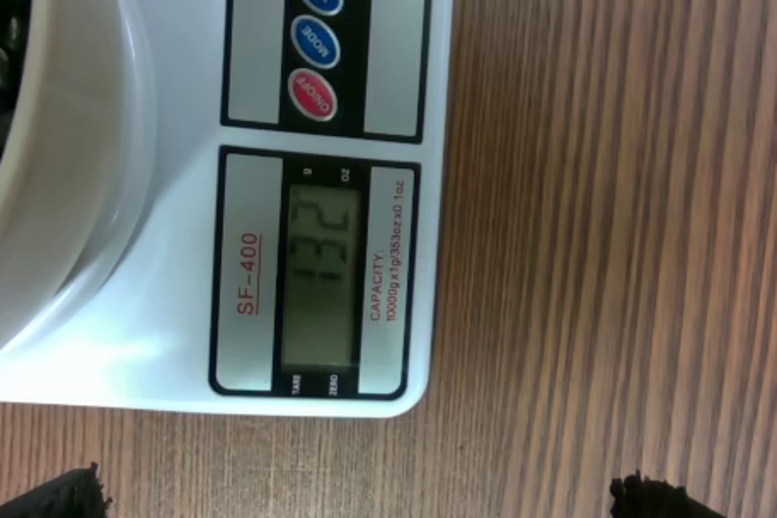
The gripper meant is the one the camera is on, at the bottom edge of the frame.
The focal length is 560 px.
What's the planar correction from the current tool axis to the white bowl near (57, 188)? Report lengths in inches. left: 1.8 inches / up: 2.1 inches
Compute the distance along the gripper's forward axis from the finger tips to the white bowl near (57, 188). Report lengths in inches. 0.4 inches
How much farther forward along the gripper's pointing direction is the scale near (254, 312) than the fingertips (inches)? 2.6 inches
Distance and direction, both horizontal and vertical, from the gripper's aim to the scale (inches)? left: 1.3 inches / up: 0.2 inches
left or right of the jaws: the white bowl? left
